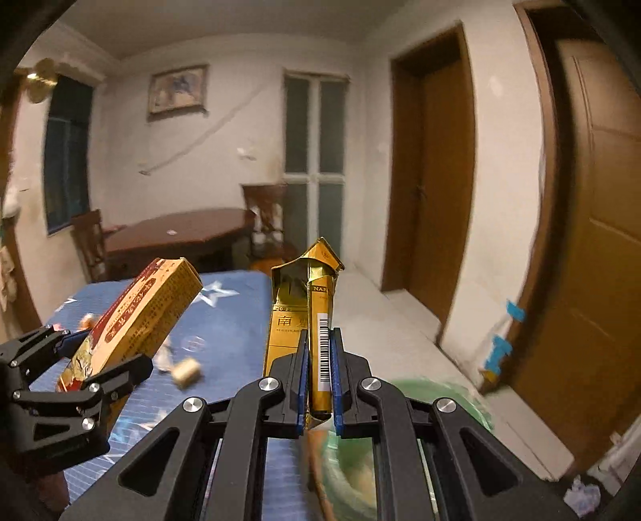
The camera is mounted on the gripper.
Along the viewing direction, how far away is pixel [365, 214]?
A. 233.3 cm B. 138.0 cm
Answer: A. 233.3 cm
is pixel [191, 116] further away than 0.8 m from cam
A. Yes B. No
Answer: A. Yes
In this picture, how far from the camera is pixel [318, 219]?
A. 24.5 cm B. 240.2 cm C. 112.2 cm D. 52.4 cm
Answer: B. 240.2 cm
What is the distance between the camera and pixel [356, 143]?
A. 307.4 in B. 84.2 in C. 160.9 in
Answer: B. 84.2 in
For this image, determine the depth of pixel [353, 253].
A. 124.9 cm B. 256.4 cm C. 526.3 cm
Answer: B. 256.4 cm
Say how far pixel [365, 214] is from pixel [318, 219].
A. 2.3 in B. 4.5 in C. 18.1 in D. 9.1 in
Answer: C. 18.1 in
